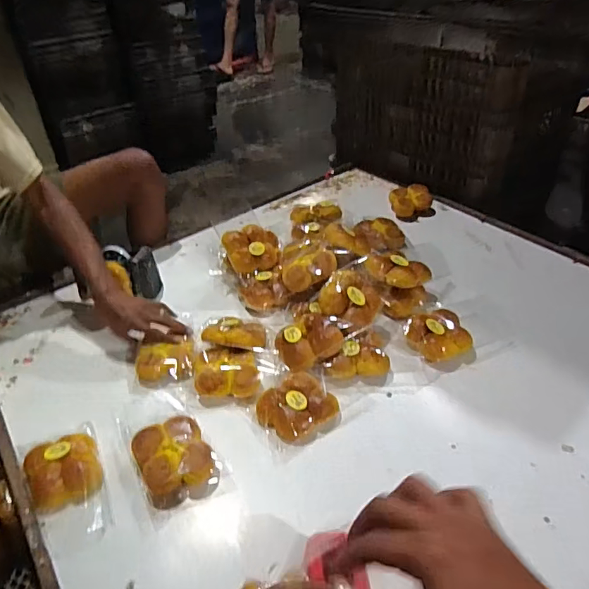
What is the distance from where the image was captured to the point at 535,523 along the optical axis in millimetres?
669

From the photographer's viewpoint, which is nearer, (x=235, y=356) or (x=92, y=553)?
(x=92, y=553)

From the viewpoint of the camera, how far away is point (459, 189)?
4.447 feet

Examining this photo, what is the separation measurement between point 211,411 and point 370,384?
0.935 ft

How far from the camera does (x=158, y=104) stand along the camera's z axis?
2.22m

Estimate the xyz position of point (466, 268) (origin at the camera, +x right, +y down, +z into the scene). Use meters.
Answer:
(0.378, -0.053, 1.112)

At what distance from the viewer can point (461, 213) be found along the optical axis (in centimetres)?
133.6

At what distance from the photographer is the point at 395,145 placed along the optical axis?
1.47 meters

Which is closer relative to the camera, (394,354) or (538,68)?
(394,354)

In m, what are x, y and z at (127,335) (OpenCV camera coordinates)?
(-0.342, 0.086, 0.953)

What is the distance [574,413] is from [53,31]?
2089 millimetres

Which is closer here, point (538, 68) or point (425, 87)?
point (538, 68)

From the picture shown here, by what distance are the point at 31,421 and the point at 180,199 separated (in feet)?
4.49

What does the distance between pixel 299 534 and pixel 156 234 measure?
0.85 m

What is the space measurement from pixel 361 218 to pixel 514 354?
578 mm

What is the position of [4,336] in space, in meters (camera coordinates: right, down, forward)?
(-0.658, 0.096, 1.035)

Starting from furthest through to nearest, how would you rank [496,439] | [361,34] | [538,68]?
[361,34]
[538,68]
[496,439]

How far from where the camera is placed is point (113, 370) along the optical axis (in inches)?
35.02

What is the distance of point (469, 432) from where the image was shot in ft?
2.57

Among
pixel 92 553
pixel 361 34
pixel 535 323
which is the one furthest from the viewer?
pixel 361 34

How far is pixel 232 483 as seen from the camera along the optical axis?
0.69 m

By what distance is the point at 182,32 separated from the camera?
2.16m

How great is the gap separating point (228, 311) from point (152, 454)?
0.41 m
